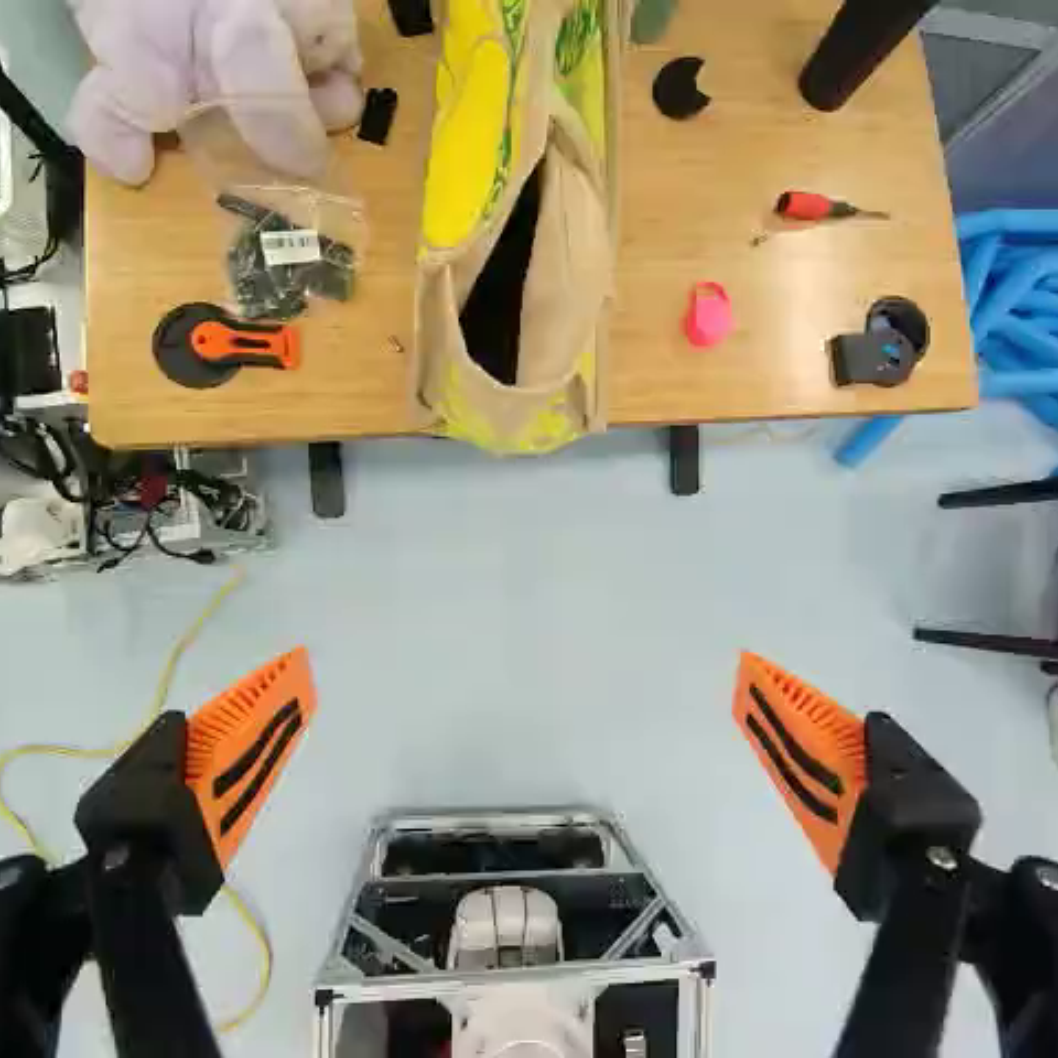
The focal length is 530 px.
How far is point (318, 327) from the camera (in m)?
0.565
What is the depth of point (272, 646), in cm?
117.0
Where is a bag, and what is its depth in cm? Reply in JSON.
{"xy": [519, 186], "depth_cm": 30.3}
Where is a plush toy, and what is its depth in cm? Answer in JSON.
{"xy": [278, 60], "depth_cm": 44.6}
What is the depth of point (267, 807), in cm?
114.9
